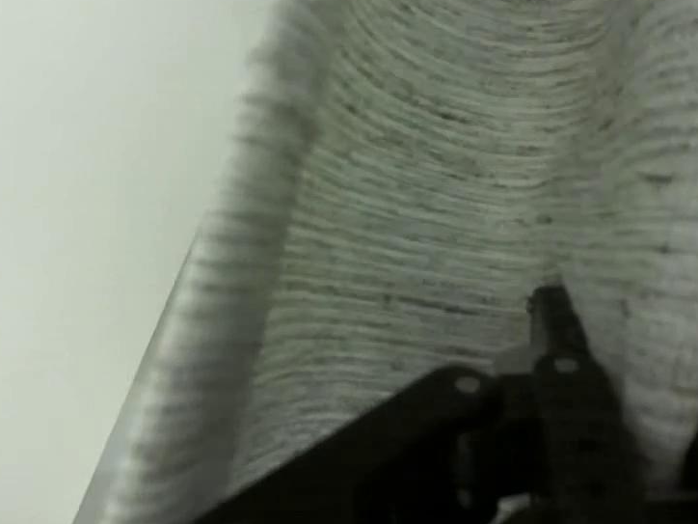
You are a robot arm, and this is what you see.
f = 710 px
(1) Could you estimate how far point 641,424 is from the camera in metres?
Solution: approximately 0.110 meters
(2) How far apart, point to point, are point 614,481 and point 641,424 in metres?
Solution: approximately 0.027 meters
(3) How far apart are point 573,372 and point 351,492 in real space, point to point in metres?
Solution: approximately 0.046 meters
